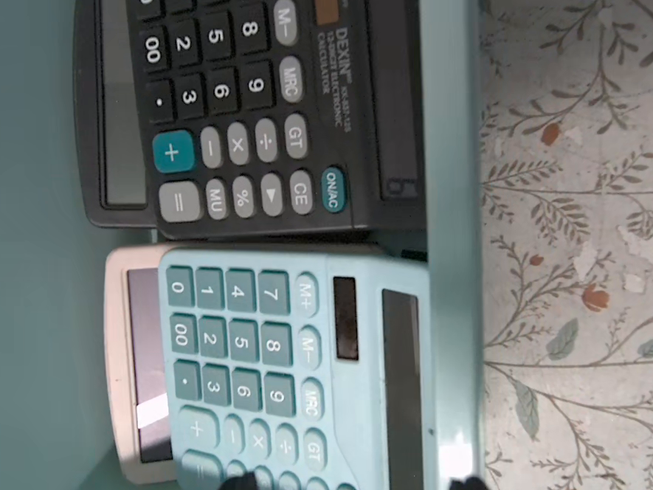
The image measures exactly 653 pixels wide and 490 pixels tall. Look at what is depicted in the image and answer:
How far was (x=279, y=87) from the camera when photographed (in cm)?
21.1

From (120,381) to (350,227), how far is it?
0.152 meters

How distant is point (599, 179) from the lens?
0.239m

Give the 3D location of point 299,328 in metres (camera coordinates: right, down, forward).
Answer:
(-0.012, 0.034, 0.224)

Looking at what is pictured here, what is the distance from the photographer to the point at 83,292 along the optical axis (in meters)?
0.266

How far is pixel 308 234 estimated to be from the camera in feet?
0.734

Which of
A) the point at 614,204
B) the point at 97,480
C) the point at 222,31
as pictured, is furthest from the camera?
the point at 97,480

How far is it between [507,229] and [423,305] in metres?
0.098

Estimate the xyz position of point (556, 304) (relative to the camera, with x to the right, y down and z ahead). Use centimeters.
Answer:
(12.2, 2.9, 25.6)

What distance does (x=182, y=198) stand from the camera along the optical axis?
0.238 m

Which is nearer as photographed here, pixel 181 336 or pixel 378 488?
pixel 378 488

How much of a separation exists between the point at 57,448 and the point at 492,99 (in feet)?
0.904

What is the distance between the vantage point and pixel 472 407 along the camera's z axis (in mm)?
136

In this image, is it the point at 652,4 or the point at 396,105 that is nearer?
the point at 396,105

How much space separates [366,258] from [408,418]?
0.205 ft

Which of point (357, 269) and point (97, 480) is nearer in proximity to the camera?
point (357, 269)

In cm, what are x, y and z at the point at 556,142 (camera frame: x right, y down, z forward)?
(11.8, -4.9, 24.5)

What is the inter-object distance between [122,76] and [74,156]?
0.045 metres

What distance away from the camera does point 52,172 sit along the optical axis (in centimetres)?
24.7

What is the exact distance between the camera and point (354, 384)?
0.215 m

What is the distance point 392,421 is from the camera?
207mm

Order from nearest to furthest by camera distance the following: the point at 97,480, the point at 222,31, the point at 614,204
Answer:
1. the point at 222,31
2. the point at 614,204
3. the point at 97,480

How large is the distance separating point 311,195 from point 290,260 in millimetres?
29
